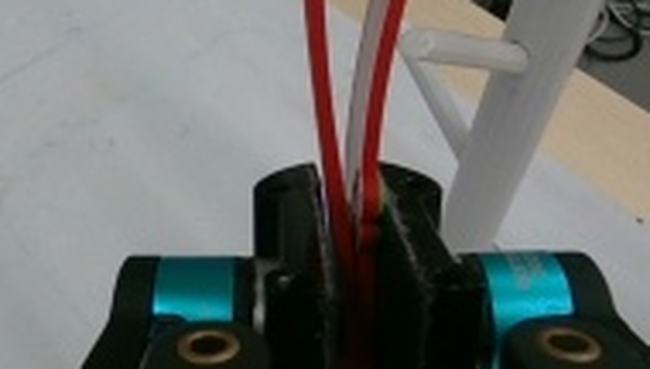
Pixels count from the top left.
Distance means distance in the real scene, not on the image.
The spot at (576, 158) and the spot at (217, 216) sit about 16.8 centimetres from each other.
In this image, the depth of the spot at (268, 319) is roughly 8.0 centimetres.
Relative to the camera, the spot at (217, 216) sits at a depth of 31.5 centimetres.
Of the spot at (624, 363) and the spot at (576, 158), the one with the larger depth is the spot at (576, 158).
The estimated depth of the spot at (487, 271) from the camera is 8.6 centimetres.
The straight-line distance between the spot at (268, 319) and the spot at (18, 186) is 27.3 centimetres.
